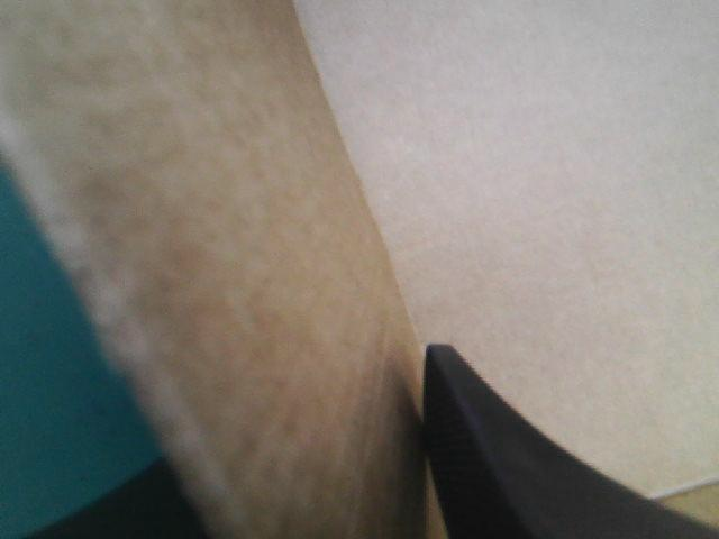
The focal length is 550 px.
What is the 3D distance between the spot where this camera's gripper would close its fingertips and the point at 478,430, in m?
0.041

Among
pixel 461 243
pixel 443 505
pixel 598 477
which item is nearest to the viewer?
pixel 598 477

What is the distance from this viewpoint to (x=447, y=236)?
0.476 feet

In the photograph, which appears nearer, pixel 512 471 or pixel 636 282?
pixel 512 471

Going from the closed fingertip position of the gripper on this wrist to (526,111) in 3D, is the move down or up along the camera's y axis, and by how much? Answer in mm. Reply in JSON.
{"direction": "up", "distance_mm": 64}

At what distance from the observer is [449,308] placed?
0.491 feet

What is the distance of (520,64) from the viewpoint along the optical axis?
13.5 cm

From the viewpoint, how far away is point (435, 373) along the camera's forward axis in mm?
104

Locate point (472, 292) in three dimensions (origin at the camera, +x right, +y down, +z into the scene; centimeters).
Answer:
(3.1, 1.4, 14.9)

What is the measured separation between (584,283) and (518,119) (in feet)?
0.154

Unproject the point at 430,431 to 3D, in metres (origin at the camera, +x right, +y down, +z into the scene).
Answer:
(0.015, 0.037, 0.109)

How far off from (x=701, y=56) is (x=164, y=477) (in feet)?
0.473

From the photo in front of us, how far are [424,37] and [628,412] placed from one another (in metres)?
0.115

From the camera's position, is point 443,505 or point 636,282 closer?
point 443,505

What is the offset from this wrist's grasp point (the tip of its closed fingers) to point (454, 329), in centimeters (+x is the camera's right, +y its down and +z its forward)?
(2.5, -0.8, 3.1)

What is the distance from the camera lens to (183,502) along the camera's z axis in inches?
2.55

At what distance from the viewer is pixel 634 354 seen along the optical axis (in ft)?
0.497

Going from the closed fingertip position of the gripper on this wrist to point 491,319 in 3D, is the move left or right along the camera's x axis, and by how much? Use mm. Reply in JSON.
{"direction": "right", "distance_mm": 35}

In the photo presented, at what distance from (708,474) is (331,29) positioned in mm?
160

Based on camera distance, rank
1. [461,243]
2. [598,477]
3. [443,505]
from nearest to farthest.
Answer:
[598,477], [443,505], [461,243]

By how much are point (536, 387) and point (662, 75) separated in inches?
3.39

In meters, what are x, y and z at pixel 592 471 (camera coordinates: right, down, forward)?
(0.031, 0.030, 0.073)

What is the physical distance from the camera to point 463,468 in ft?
0.281

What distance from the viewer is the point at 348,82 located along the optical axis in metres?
0.137

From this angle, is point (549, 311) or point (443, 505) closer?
point (443, 505)

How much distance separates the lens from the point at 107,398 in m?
0.158

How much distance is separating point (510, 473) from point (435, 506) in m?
0.050
